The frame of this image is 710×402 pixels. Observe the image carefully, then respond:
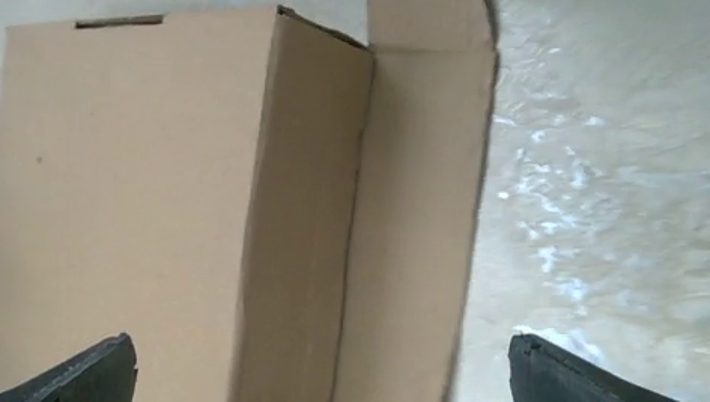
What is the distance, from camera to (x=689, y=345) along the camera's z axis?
21.0 cm

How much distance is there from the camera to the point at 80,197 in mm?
283

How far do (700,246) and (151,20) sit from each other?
8.61 inches

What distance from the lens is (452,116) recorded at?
0.259m

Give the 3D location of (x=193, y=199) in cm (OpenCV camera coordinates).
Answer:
(-6.1, -0.1, 24.6)

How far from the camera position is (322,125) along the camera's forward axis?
25.7 centimetres

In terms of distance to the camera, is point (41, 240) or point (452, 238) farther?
point (41, 240)

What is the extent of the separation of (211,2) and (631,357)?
254 mm

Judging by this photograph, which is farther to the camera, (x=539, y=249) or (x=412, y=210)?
(x=412, y=210)

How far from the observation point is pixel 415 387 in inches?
10.22

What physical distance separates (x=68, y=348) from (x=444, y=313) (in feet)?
0.539

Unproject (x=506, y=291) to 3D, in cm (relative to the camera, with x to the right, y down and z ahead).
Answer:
(5.6, 3.4, 24.3)

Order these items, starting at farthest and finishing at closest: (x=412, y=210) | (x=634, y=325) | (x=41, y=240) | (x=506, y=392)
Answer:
1. (x=41, y=240)
2. (x=412, y=210)
3. (x=506, y=392)
4. (x=634, y=325)

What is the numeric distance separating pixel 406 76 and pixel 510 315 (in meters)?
0.104

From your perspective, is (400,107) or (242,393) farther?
(400,107)

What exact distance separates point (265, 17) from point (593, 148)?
0.406 ft

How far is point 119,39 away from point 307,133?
0.096 m

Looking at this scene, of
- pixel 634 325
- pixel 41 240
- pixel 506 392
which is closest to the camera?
pixel 634 325

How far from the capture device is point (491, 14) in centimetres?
25.3

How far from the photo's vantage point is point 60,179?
0.291 meters

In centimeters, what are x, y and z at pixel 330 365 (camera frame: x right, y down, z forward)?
(-1.1, 7.0, 27.7)

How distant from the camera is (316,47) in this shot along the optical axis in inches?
9.71

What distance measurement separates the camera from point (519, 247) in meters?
0.242
